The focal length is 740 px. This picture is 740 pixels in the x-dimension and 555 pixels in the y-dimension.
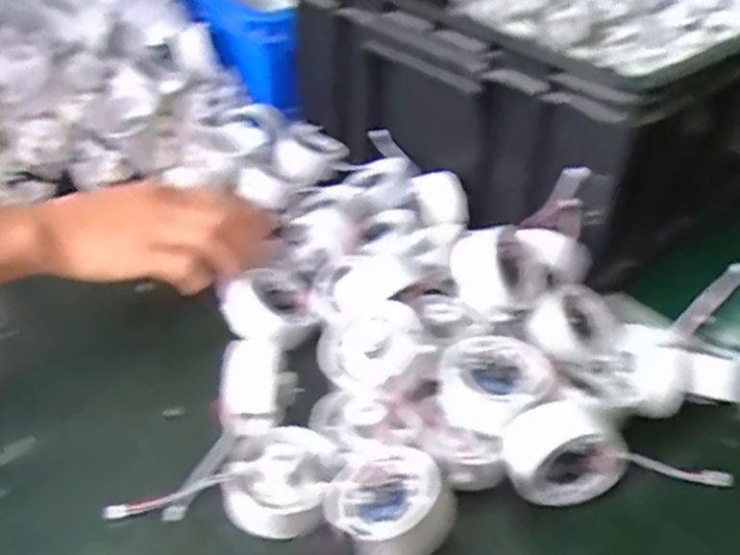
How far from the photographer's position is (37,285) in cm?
47.0

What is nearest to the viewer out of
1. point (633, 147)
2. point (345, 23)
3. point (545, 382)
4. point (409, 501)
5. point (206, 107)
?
point (409, 501)

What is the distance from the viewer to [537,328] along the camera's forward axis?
1.506ft

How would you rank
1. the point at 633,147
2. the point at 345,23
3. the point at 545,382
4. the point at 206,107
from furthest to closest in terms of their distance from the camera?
the point at 206,107
the point at 345,23
the point at 633,147
the point at 545,382

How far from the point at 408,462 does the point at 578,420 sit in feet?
0.290

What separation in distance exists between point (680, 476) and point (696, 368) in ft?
0.204

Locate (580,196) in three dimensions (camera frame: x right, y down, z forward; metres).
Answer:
(0.139, -0.054, 0.487)

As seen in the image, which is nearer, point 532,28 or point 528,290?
point 528,290

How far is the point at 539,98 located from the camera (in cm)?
47.0

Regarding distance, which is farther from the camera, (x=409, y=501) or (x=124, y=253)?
(x=124, y=253)

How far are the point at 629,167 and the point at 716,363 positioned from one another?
130mm

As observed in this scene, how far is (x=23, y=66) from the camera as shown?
0.649 m

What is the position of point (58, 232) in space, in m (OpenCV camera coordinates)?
(-0.196, -0.028, 0.463)

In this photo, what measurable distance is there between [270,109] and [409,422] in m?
0.363

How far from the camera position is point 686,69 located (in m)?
0.442

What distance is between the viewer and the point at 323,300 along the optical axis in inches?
19.35

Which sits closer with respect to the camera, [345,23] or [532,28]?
[345,23]

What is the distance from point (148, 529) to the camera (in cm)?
38.2

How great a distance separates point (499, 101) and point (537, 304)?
14.3cm

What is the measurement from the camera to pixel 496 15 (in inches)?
28.93

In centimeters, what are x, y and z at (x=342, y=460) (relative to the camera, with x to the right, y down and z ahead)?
(-1.4, 9.6, 38.8)

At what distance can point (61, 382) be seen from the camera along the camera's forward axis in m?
0.522

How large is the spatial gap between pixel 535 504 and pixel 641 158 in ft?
0.736
